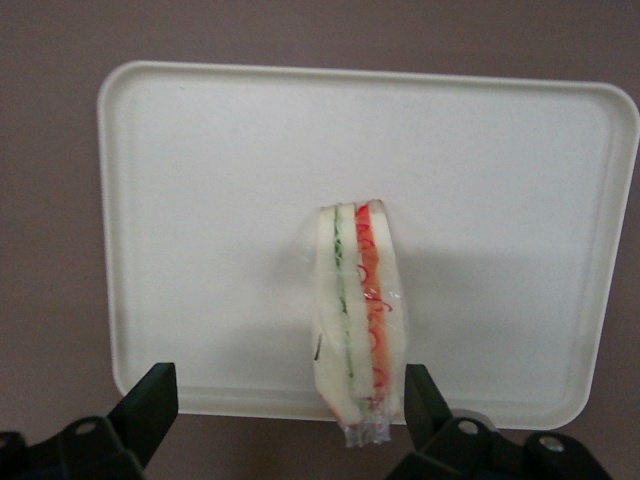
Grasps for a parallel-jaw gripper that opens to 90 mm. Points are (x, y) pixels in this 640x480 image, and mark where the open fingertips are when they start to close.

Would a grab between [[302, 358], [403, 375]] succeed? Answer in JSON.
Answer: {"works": true}

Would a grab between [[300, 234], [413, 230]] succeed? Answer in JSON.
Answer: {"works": false, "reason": "slips"}

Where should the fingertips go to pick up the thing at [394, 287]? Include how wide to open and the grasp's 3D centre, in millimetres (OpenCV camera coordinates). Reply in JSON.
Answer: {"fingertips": [[298, 319], [416, 319]], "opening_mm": 80, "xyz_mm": [24, 50, 263]}

